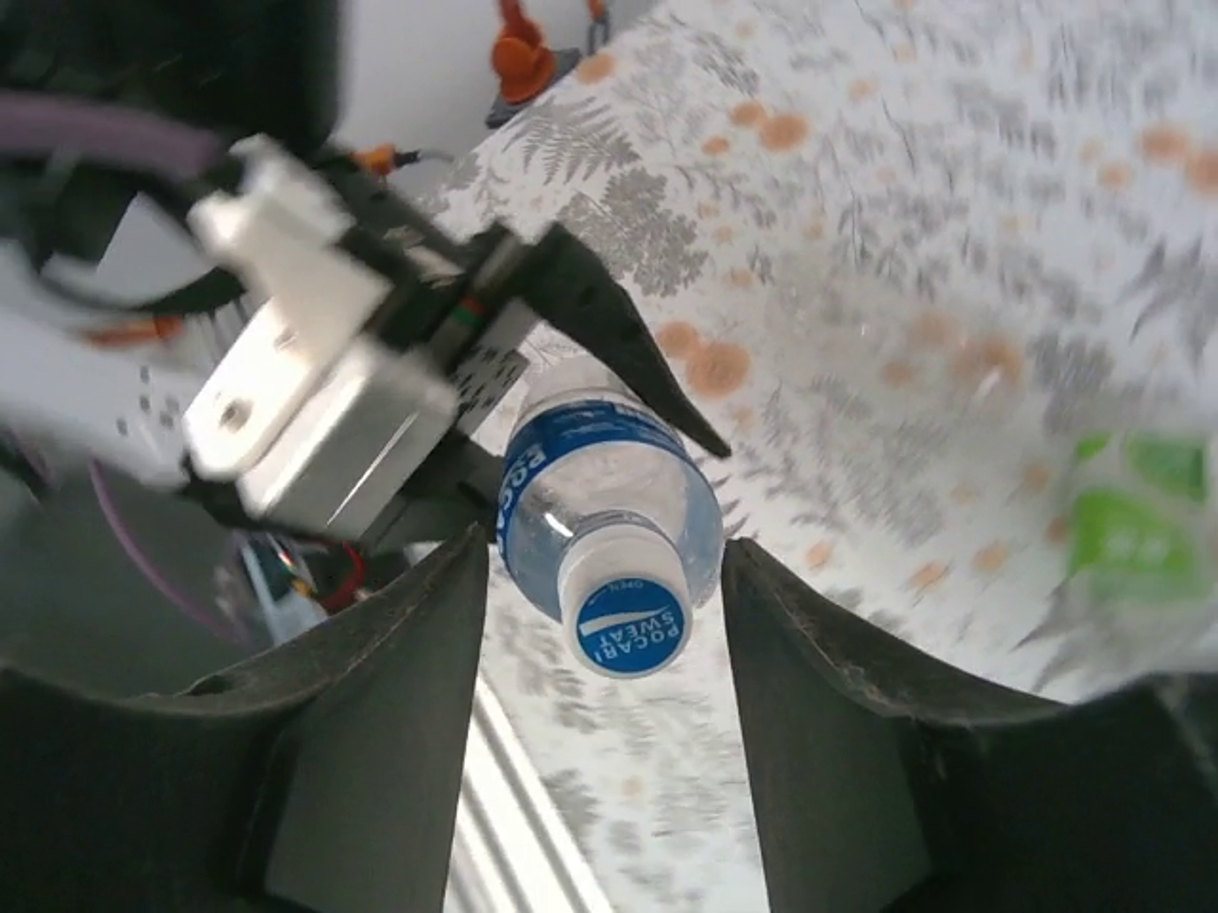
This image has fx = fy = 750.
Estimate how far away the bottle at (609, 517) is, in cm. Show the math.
Real size ≈ 6.0 cm
Endpoints: (522, 590), (687, 453)
Size in pixels = √((687 - 522)² + (590 - 453)²) = 214 px
Distance from the camera = focal length · real size / size in pixels = 750 · 6.0 / 214 = 21.0 cm
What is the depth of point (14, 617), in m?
0.665
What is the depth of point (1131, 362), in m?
0.443
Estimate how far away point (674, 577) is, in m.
0.169
